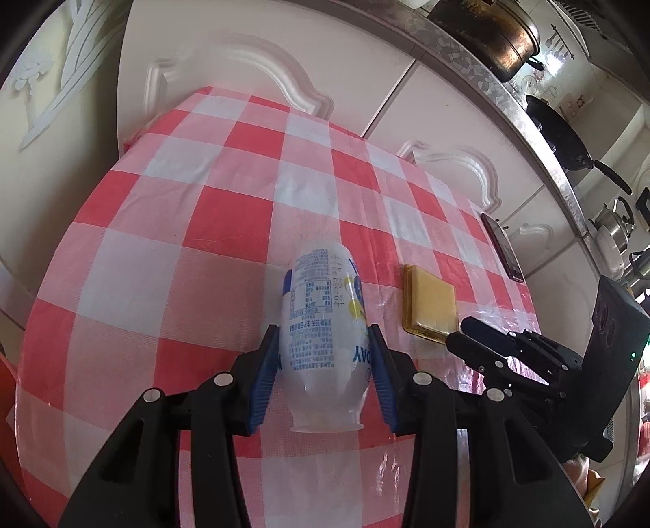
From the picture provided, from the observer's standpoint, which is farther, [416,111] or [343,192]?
[416,111]

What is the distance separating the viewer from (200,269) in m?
0.131

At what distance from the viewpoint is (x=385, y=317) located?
17.2 cm

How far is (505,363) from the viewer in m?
0.129

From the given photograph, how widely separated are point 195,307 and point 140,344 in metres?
0.038

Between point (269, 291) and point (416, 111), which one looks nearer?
point (269, 291)

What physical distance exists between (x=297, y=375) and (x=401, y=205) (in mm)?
224

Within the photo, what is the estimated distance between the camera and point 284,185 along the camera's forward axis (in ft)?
0.644

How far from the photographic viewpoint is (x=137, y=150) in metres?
0.148

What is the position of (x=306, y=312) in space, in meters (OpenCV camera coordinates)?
(-0.009, 0.019, 0.107)

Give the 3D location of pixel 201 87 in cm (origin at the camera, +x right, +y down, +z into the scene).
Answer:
(-16.9, -24.3, 23.8)

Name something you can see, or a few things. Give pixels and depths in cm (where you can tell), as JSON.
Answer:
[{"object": "red-and-white checked tablecloth", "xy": [183, 227], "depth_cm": 13.8}, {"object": "white plastic bottle", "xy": [320, 325], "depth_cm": 10.2}, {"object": "pot", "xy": [492, 36]}]

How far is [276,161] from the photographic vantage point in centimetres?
20.9

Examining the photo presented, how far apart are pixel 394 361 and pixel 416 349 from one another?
9.3 cm

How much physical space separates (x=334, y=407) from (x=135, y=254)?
0.439ft

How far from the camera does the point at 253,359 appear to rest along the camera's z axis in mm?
89

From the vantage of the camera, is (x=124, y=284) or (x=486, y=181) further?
(x=486, y=181)

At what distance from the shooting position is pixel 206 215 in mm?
150
